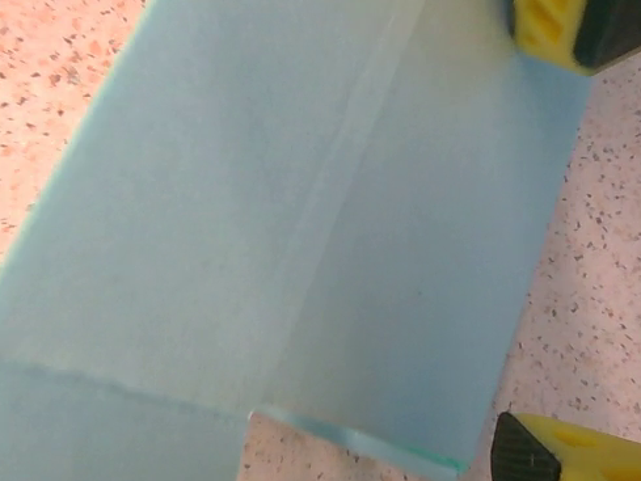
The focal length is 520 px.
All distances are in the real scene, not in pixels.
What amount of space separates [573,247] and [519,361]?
2.21 inches

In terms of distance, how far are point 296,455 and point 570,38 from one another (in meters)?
0.149

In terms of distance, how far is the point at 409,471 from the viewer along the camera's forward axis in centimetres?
18.6

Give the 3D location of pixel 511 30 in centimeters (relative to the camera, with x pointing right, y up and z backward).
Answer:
(4.5, 5.0, -12.2)

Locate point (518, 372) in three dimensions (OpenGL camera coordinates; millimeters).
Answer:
(80, -53, -204)

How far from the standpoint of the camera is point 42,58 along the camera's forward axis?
0.170 m

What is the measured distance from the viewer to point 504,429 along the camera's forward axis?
0.087 meters

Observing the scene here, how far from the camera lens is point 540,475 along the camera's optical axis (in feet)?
0.240

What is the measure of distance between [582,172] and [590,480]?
19.2 centimetres

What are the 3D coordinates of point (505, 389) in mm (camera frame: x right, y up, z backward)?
(73, -59, -201)

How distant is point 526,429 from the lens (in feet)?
0.258

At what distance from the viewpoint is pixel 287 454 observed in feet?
0.573

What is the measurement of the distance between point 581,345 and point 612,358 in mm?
17

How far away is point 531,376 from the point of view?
205mm

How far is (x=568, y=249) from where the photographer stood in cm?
21.9

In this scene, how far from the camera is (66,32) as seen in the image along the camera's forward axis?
174mm

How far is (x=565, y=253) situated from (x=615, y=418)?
73 millimetres
